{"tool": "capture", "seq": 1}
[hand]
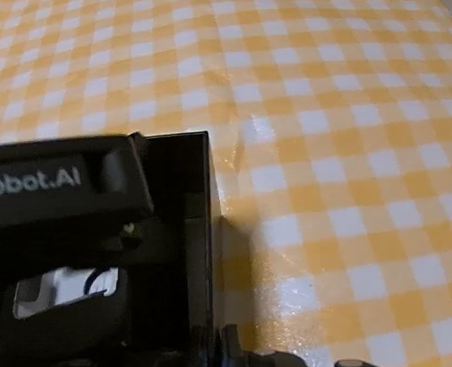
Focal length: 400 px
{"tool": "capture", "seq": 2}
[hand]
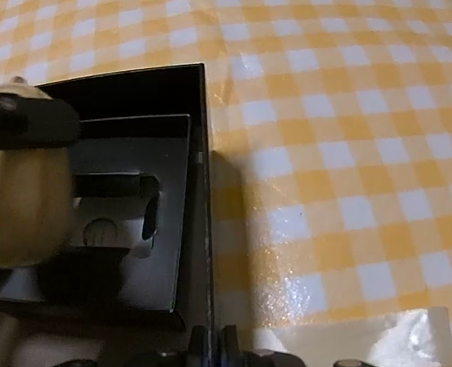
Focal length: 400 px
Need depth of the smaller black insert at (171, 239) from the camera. 6.8 in
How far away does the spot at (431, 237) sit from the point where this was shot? 7.9 in
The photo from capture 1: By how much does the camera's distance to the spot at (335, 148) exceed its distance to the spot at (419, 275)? 2.2 in
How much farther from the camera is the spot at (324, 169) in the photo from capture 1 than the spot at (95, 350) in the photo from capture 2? 2.6 in
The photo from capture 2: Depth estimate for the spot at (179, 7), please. 11.6 in
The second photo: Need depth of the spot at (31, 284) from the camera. 6.5 in
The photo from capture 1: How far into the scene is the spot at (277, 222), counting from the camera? 8.9 in
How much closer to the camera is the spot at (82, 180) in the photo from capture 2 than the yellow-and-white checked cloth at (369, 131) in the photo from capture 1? 2.9 in
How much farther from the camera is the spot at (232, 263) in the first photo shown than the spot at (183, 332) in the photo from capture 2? 1.5 in
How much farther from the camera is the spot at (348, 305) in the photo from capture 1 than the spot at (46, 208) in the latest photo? 2.4 in
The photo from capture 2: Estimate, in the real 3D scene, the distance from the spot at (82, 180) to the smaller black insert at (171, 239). 2.1 in
